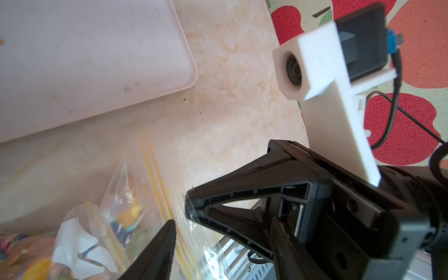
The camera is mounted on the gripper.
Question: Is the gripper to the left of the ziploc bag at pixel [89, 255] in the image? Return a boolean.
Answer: False

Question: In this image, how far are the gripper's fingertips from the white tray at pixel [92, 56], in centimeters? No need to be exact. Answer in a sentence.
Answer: Distance from the claw tips to the white tray is estimated at 27 cm.

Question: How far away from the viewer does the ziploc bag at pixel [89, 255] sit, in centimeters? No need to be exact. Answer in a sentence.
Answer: The ziploc bag at pixel [89, 255] appears at a camera distance of 13 cm.

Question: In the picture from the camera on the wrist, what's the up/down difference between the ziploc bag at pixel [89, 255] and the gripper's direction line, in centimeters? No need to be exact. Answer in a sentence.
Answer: In the gripper's frame, the ziploc bag at pixel [89, 255] sits relative to its pointing line, up or down, at 5 cm down.

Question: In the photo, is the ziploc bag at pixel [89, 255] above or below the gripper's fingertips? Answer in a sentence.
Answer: The ziploc bag at pixel [89, 255] appears below the gripper's fingertips in the photo.

